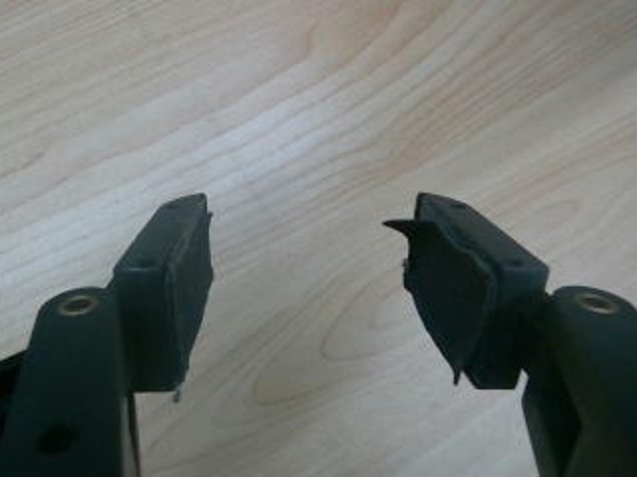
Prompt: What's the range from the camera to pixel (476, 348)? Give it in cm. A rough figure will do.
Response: 9cm

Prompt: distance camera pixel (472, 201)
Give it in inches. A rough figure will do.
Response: 7in

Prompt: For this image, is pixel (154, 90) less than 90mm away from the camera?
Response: no

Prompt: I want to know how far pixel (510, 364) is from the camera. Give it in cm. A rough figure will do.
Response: 9cm

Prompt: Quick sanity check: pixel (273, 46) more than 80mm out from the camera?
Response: yes

